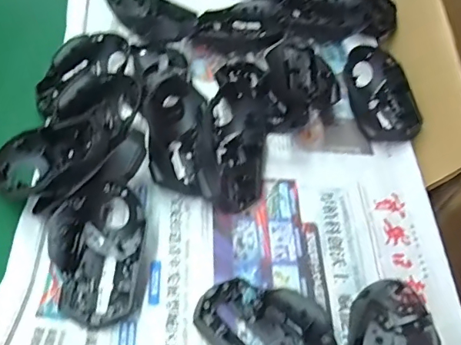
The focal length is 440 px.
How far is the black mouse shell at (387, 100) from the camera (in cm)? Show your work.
Edge pixels: (360, 46), (398, 143)
Physical size ~ 11.5 cm
Size in the image = sqrt((398 - 360)**2 + (143 - 46)**2) = 104 px
Depth = focal length * physical size / size in the image = 440 * 11.5 / 104 = 48.7 cm
